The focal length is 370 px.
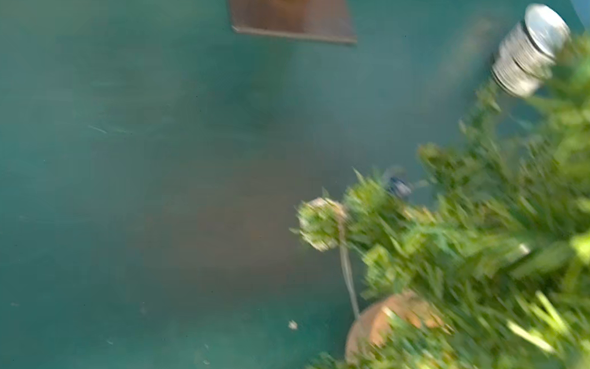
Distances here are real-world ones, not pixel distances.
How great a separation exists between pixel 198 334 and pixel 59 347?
9.5 cm

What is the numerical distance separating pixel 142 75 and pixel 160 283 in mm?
181

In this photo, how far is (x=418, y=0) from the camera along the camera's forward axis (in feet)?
1.74

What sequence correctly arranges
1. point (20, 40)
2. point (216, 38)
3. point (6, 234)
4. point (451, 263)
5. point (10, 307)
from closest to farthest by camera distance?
point (451, 263) → point (10, 307) → point (6, 234) → point (20, 40) → point (216, 38)

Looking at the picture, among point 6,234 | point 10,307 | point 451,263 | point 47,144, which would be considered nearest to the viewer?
point 451,263

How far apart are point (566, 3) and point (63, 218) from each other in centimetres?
75.4

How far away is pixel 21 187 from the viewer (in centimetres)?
30.2

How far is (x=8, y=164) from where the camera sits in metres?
0.31

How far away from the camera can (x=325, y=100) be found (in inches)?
16.50

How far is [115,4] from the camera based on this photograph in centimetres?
39.8

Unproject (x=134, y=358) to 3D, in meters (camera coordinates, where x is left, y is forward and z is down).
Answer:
(0.120, 0.265, 0.122)

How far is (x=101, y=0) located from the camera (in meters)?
0.40

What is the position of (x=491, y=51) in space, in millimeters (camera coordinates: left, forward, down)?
(-266, 535, -159)

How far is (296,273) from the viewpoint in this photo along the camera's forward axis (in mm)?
326

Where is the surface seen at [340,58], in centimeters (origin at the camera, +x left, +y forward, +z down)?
(-5.2, 45.1, -12.4)

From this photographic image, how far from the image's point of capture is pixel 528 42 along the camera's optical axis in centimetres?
47.9

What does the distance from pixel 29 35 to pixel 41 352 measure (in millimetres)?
250

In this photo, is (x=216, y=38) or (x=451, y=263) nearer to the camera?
(x=451, y=263)

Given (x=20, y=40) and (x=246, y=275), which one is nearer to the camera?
(x=246, y=275)

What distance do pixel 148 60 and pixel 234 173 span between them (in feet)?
0.41

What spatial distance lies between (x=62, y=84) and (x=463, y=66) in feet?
1.45

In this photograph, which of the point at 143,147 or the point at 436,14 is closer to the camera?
the point at 143,147

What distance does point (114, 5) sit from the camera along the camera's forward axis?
1.302 feet
